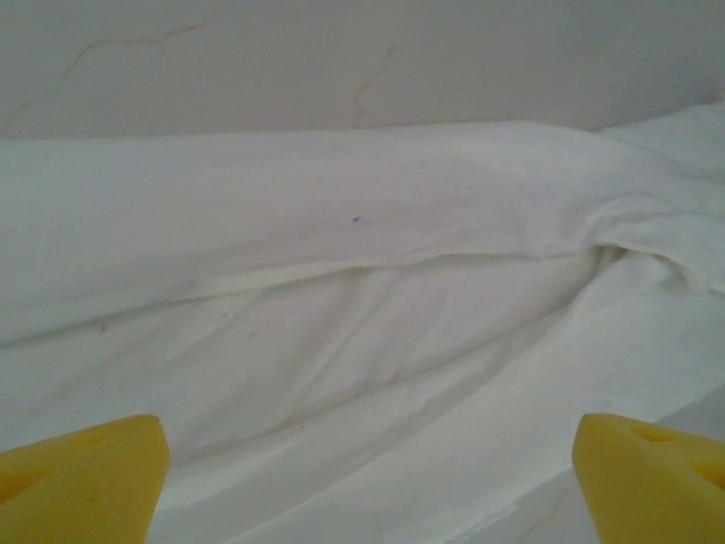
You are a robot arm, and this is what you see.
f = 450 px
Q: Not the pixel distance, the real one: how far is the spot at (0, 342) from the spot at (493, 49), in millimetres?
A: About 360 millimetres, straight-line.
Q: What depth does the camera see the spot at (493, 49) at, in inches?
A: Roughly 13.4 inches.
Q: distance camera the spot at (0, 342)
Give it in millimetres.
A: 195 millimetres or so.
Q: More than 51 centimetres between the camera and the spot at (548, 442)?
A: no
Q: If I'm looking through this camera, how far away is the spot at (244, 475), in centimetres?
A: Somewhere near 21.0 centimetres.
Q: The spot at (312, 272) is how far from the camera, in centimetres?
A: Looks like 24.7 centimetres.
